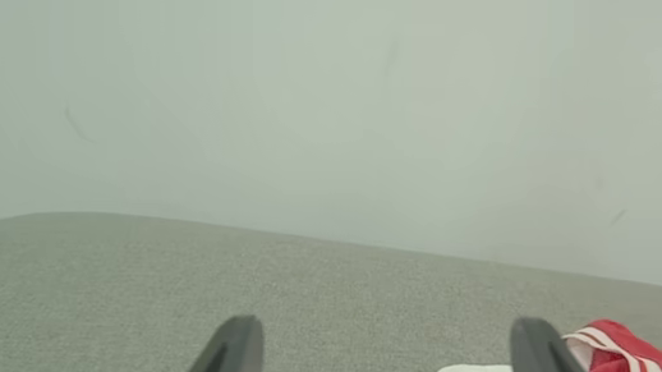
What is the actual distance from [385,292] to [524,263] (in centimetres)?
32.0

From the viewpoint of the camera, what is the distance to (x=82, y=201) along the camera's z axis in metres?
0.691

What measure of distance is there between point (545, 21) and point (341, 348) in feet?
1.340

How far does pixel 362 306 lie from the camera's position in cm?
38.3

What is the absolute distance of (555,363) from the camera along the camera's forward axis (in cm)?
9.2

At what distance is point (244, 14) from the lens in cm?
62.1

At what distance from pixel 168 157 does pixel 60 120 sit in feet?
0.376

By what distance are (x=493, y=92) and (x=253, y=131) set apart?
24.2 cm

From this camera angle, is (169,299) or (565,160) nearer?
(169,299)

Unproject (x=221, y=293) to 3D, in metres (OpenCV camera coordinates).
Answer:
(-0.067, 0.067, 0.384)

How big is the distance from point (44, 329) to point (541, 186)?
0.490 metres

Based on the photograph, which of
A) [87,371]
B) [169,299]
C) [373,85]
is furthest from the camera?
[373,85]

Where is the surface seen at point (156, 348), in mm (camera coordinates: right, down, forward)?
(-92, 86, 326)

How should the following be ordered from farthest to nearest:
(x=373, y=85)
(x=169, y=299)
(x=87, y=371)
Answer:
(x=373, y=85) > (x=169, y=299) > (x=87, y=371)

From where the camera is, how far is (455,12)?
0.604 meters

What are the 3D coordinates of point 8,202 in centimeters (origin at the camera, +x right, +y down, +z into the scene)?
(-35.2, 2.0, 69.8)

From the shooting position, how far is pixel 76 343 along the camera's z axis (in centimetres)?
32.9

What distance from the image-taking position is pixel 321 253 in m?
0.456

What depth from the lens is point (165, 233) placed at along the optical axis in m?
0.481

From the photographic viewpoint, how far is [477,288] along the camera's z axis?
0.423 meters

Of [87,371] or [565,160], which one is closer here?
[87,371]

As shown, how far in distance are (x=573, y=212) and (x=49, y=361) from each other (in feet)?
1.728
